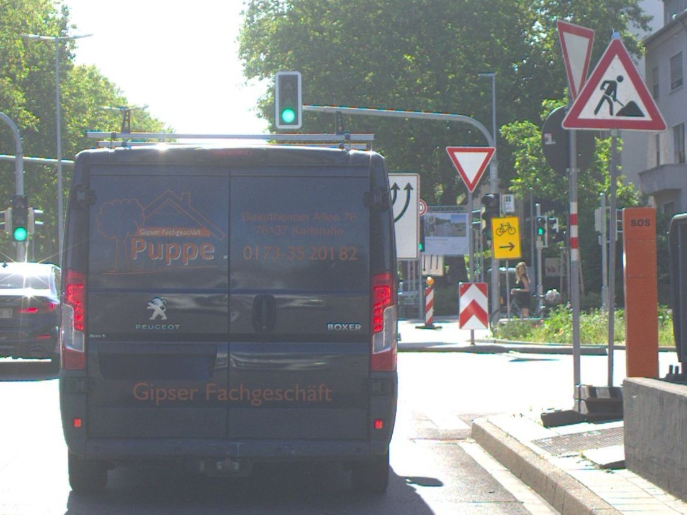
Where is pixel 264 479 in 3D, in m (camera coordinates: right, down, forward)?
(-0.46, 1.27, 12.21)

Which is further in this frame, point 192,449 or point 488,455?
point 488,455

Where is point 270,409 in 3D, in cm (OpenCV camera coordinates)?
(-42, 87, 1226)

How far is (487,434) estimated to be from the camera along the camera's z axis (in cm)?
1814

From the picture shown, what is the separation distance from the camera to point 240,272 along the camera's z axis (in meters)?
12.3

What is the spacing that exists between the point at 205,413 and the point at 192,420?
0.31ft

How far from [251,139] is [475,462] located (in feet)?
13.1

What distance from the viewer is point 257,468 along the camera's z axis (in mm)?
12175

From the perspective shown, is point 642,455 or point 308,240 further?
point 642,455

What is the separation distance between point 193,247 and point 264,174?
0.58 metres

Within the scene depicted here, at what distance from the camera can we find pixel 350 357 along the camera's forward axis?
484 inches

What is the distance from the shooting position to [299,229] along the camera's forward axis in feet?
40.3

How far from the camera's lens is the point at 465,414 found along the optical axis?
20116mm

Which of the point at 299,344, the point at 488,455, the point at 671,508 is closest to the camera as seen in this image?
the point at 671,508

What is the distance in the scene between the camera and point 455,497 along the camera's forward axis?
13367 mm

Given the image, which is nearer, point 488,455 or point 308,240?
point 308,240

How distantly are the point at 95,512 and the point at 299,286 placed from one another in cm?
180

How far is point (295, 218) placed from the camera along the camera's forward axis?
12.3 meters

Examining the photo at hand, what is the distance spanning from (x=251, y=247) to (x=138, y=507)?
1.76 metres

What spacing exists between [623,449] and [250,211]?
3.57m

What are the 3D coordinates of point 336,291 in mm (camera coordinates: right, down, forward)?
(-42, 195, 12304)

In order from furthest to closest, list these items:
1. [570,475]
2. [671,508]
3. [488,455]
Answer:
[488,455] > [570,475] > [671,508]

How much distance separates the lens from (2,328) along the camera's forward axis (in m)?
26.8
